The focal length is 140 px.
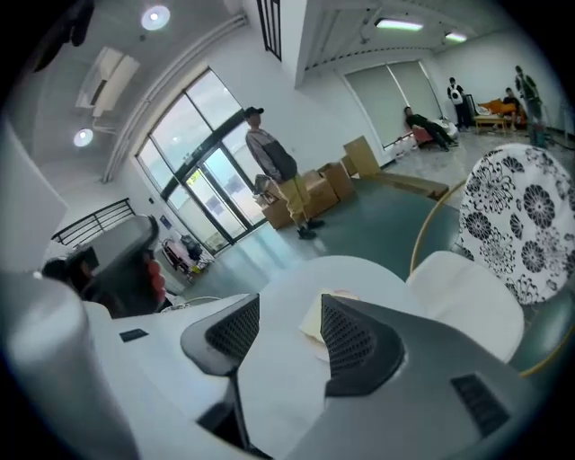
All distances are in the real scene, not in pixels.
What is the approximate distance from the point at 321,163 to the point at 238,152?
2014mm

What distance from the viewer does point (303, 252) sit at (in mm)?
1747

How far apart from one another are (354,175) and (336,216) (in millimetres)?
1664

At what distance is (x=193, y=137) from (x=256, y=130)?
9.129 feet

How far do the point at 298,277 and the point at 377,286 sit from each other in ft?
0.751

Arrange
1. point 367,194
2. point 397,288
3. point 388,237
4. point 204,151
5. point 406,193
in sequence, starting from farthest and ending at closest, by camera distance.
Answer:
point 204,151 > point 367,194 > point 406,193 > point 388,237 > point 397,288

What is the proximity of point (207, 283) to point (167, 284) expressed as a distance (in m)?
1.554

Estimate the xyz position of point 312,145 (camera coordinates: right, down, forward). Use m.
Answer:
(0.546, -1.858, 2.716)

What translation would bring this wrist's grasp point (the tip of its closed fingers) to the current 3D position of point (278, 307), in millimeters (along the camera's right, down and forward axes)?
(-20, 169, 253)

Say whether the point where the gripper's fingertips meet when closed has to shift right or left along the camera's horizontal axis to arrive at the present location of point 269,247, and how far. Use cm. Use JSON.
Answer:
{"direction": "left", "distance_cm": 32.9}

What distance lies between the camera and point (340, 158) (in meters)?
2.814

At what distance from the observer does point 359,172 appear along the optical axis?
9.162 ft

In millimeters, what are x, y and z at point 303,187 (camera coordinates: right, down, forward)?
(198, -536, 1664)

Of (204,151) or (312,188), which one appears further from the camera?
(204,151)

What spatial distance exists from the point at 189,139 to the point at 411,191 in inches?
186.21

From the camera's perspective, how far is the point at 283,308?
347 millimetres

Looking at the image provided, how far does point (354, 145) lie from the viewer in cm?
262.8

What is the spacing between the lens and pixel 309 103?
2.308 metres

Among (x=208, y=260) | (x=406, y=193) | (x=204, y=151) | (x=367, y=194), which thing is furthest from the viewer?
(x=208, y=260)

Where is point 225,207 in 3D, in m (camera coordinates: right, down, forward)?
(-1.728, -0.634, 3.562)

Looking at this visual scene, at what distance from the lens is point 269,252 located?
2294mm

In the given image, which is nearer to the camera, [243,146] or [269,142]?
[269,142]

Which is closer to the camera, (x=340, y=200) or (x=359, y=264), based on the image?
(x=359, y=264)

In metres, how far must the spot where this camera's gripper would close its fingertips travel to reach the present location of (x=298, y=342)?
0.243

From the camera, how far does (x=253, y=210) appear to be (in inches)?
143.54

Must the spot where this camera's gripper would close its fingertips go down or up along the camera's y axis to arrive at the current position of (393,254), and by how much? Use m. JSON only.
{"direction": "down", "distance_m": 0.145}

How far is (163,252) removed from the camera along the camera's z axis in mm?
3124
